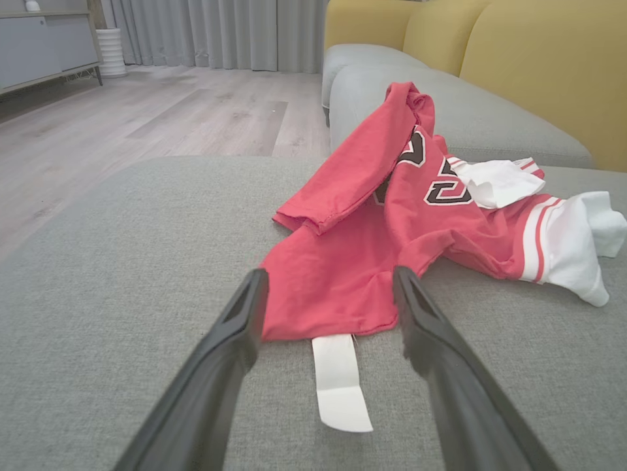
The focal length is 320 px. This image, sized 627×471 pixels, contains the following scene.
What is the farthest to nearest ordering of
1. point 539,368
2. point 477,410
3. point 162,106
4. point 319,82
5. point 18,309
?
point 319,82
point 162,106
point 18,309
point 539,368
point 477,410

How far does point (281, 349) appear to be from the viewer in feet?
0.649

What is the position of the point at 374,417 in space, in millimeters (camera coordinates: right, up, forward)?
(33, -100, 168)

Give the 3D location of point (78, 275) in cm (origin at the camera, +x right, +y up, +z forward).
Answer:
(-18.7, -3.1, 25.6)

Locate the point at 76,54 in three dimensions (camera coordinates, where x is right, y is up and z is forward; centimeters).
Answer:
(-170.2, 129.7, 233.0)

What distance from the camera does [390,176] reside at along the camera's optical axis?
0.274 m

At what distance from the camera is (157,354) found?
0.645ft

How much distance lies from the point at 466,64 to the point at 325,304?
66.03 inches

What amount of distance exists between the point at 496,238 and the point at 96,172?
4.824 feet

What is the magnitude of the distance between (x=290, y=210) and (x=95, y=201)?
9.59 inches

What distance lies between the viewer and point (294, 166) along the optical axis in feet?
1.426

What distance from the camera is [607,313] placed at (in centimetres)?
21.8

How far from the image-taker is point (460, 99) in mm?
888

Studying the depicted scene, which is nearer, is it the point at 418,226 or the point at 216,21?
the point at 418,226

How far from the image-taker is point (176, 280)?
0.806ft

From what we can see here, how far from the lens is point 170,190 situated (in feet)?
1.228

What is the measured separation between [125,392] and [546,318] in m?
0.278

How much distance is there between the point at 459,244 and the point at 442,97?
2.728 ft

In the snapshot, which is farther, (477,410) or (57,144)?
(57,144)

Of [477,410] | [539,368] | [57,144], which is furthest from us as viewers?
[57,144]

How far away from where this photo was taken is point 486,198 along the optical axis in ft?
0.985

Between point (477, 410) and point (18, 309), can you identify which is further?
point (18, 309)

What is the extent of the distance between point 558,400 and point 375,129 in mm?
232
